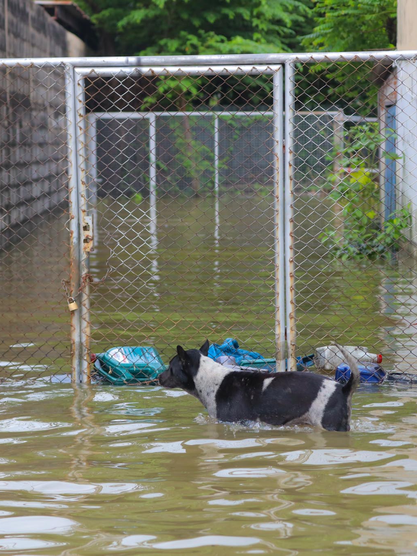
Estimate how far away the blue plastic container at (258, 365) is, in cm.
1243.0
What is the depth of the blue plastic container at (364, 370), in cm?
1219.5
